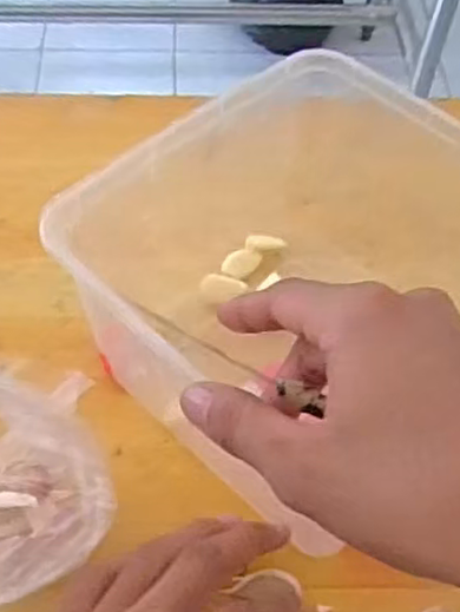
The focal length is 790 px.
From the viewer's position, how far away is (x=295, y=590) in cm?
34.2

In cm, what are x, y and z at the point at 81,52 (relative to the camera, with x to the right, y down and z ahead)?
(-33.4, -55.8, 183.7)

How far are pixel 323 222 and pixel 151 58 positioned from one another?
1425mm

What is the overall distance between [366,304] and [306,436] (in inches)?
1.73

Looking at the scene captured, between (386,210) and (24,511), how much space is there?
0.967ft

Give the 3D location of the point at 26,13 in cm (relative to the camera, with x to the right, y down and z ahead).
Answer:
(-47.0, -66.2, 188.7)

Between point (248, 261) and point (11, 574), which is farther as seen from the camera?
point (248, 261)

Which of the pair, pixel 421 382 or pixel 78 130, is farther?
pixel 78 130

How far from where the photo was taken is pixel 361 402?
0.755 ft

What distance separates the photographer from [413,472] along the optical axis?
0.707 ft

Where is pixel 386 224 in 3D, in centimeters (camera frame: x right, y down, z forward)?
(9.5, -4.8, 50.4)

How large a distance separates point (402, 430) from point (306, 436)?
0.106 feet

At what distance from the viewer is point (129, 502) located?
382 millimetres

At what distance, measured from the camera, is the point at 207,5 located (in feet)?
6.219

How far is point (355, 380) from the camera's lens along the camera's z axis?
9.25 inches

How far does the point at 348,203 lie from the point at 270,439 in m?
0.293

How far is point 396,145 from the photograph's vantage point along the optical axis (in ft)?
1.762

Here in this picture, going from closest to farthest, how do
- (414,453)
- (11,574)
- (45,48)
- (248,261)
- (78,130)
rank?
1. (414,453)
2. (11,574)
3. (248,261)
4. (78,130)
5. (45,48)

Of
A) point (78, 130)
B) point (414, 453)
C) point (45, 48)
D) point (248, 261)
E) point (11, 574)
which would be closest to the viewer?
point (414, 453)

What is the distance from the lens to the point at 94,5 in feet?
6.294

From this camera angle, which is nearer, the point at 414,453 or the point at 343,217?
the point at 414,453

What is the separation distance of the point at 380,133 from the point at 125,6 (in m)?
1.523

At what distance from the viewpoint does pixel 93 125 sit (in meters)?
0.564
